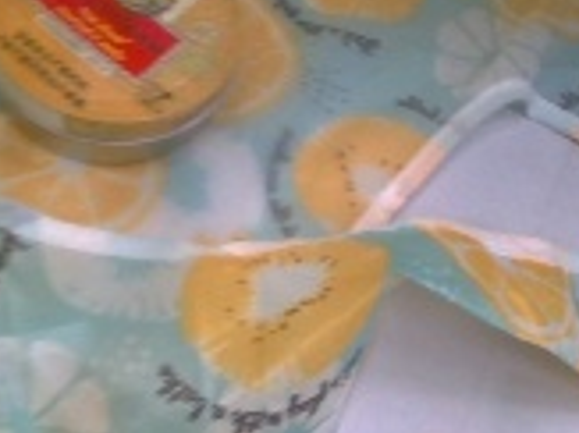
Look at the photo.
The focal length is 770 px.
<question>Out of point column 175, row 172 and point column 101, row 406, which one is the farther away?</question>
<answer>Point column 175, row 172.</answer>
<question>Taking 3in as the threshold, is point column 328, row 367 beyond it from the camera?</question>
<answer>Yes.</answer>
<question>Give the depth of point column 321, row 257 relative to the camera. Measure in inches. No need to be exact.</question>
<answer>7in.</answer>
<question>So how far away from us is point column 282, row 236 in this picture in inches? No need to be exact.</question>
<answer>8in.</answer>
